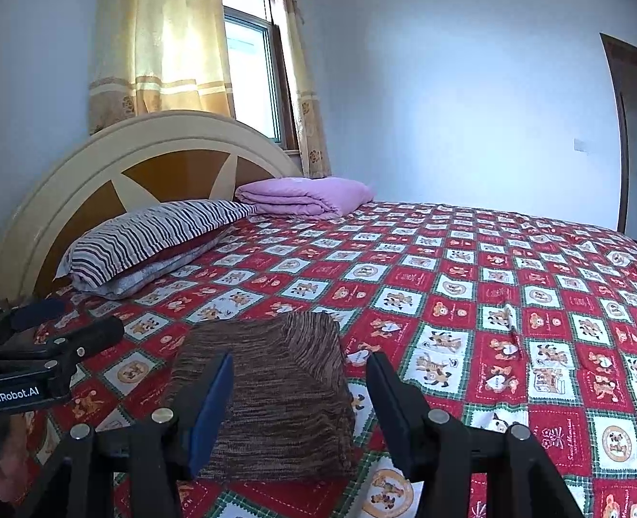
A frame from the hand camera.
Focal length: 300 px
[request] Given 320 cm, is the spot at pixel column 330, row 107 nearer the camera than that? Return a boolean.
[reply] true
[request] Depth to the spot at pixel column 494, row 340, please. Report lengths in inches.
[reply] approximately 14.8 in
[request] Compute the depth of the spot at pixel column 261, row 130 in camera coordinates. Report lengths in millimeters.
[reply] approximately 1776 mm
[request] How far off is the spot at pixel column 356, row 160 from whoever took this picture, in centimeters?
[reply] approximately 231.2 cm
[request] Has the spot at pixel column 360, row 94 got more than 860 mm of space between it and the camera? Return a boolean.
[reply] true
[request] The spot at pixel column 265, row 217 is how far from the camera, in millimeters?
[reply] approximately 1327 mm
